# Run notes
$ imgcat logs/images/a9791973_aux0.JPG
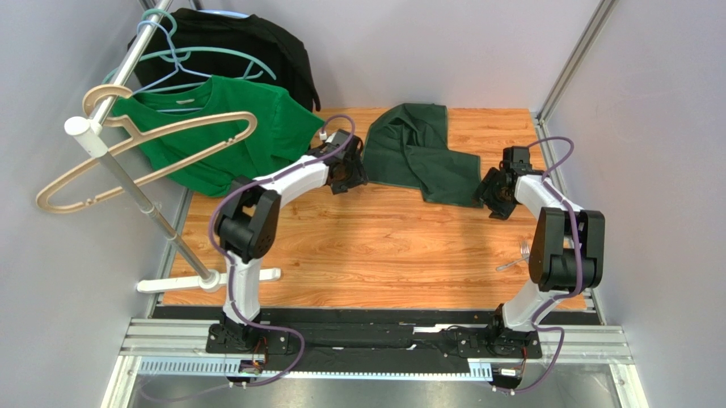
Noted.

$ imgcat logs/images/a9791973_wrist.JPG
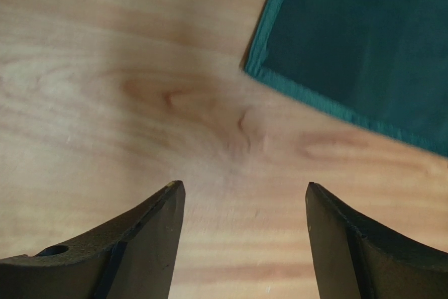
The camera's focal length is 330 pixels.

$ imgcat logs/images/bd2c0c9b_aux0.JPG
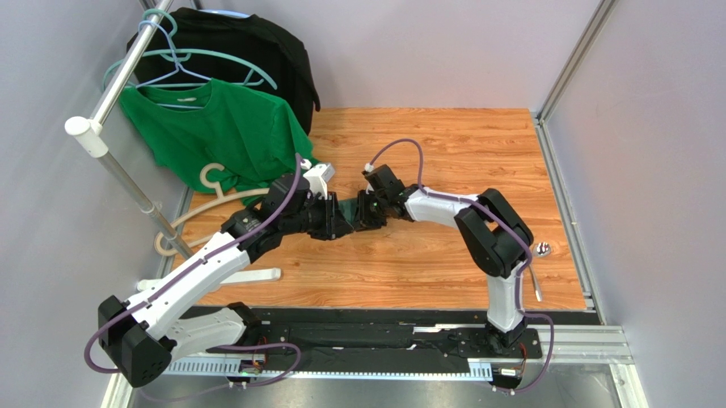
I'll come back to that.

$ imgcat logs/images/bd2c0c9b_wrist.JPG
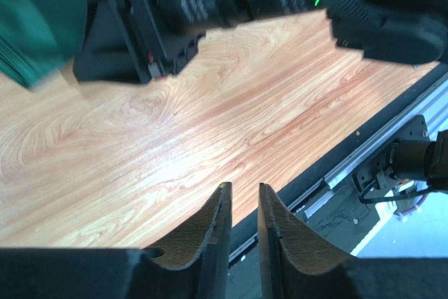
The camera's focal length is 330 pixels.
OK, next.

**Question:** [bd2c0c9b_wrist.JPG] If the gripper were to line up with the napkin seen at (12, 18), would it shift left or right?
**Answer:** Left.

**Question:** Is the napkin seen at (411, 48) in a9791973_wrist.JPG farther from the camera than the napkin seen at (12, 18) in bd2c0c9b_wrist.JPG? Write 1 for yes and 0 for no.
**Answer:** 0

